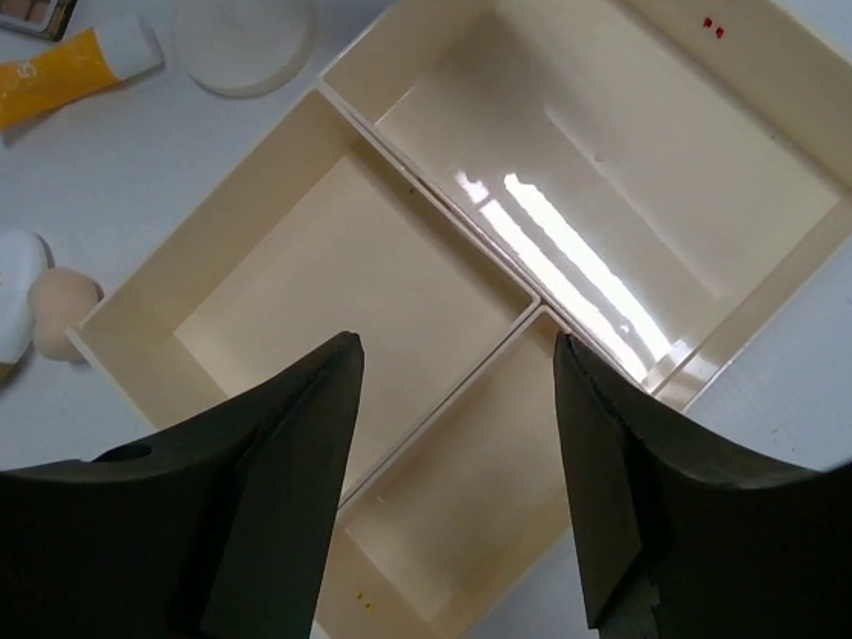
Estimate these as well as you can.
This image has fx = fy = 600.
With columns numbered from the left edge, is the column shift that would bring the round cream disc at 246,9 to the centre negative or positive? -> positive
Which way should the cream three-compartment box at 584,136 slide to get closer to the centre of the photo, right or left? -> left
